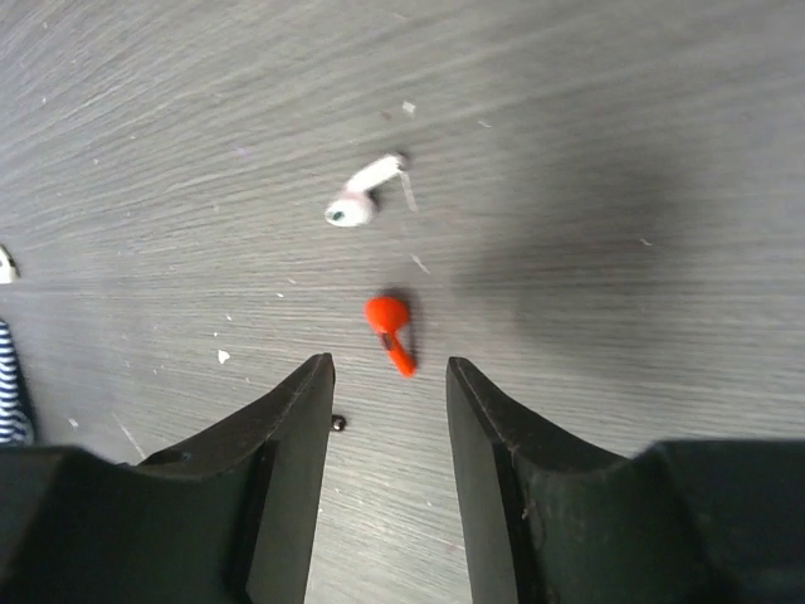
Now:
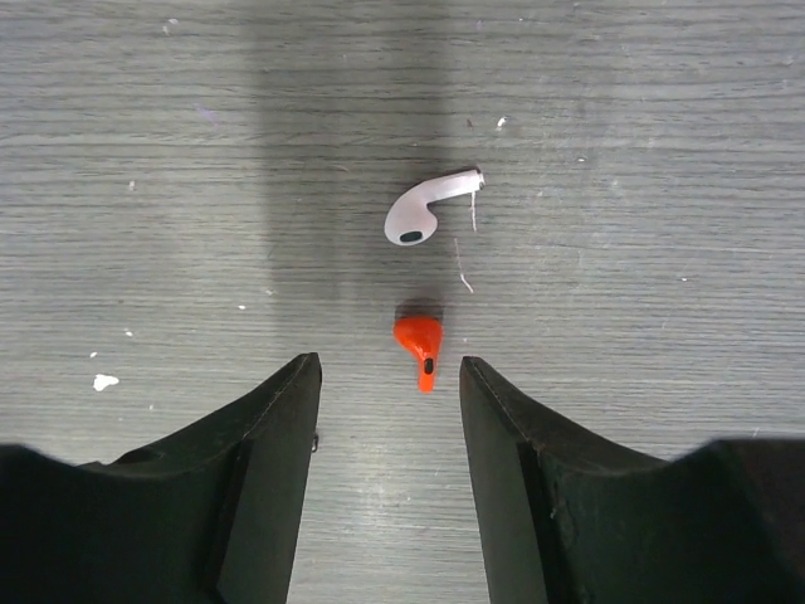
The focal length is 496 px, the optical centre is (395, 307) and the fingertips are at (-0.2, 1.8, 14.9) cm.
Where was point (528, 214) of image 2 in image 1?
[454, 189]
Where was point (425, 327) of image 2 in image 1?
[392, 308]
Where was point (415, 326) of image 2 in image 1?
[384, 307]
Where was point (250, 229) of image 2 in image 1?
[275, 231]
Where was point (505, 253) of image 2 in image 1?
[445, 231]
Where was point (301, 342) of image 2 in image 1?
[319, 326]
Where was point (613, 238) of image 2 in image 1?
[539, 201]
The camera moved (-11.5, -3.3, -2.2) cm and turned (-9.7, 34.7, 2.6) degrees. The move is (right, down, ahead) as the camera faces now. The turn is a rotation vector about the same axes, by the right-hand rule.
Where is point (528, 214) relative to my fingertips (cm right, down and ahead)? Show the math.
Same point in image 1: (454, 189)
Lens distortion: small
Corrected for the turn = (454, 189) rotated by (9.7, -34.7, -2.6) degrees = (115, 75)
Disparity in x = 115 - 528 = -413 px
Pixels from centre = 115 - 395 = -280 px
Depth = (focal length · move right - pixels from centre · move ahead) / disparity = (496 · (-11.5) - (-280) · (-2.2)) / (-413) = (-5704 - 616) / (-413) = -6320 / (-413) = 15.3 cm
Right of the camera = (x - centre x) · depth / focal length = (528 - 395) · 15.3 / 496 = 4.1 cm
Down from the camera = (y - centre y) · depth / focal length = (214 - 307) · 15.3 / 496 = -2.9 cm
Offset = (right, down, depth) - fingertips = (4.1, -2.9, 15.3) - (-0.2, 1.8, 14.9) = (4.3, -4.7, 0.4) cm
Between the fingers? no
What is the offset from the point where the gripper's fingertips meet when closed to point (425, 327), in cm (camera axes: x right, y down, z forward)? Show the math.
Same point in image 1: (392, 308)
Lens distortion: small
Corrected for the turn = (392, 308) rotated by (9.7, -34.7, -2.6) degrees = (41, 219)
Disparity in x = 41 - 425 = -384 px
Pixels from centre = 41 - 395 = -354 px
Depth = (focal length · move right - pixels from centre · move ahead) / disparity = (496 · (-11.5) - (-354) · (-2.2)) / (-384) = (-5704 - 778.8) / (-384) = -6482.8 / (-384) = 16.9 cm
Right of the camera = (x - centre x) · depth / focal length = (425 - 395) · 16.9 / 496 = 1.0 cm
Down from the camera = (y - centre y) · depth / focal length = (327 - 307) · 16.9 / 496 = 0.7 cm
Offset = (right, down, depth) - fingertips = (1.0, 0.7, 16.9) - (-0.2, 1.8, 14.9) = (1.2, -1.1, 2.0) cm
Between the fingers? no
